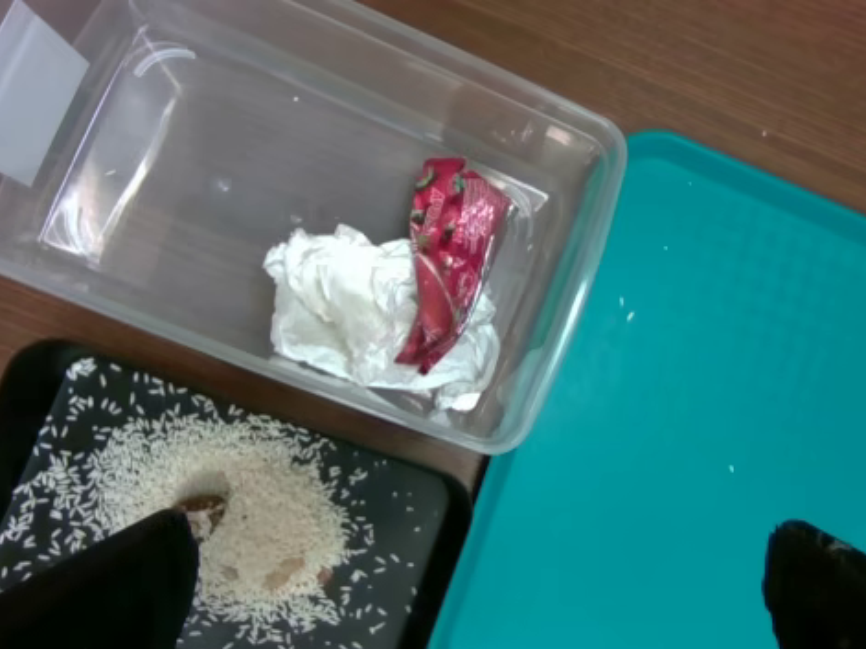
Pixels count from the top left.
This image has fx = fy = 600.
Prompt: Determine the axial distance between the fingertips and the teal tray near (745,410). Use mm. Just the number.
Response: 282

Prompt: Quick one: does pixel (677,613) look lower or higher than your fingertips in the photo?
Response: lower

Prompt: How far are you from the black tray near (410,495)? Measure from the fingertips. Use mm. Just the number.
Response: 300

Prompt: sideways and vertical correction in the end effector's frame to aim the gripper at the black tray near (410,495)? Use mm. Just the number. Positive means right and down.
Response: [-46, 190]

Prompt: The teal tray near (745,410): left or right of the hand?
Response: right

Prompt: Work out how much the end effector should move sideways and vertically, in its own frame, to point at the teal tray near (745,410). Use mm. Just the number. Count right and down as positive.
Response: [184, 162]

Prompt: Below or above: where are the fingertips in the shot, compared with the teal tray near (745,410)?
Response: below

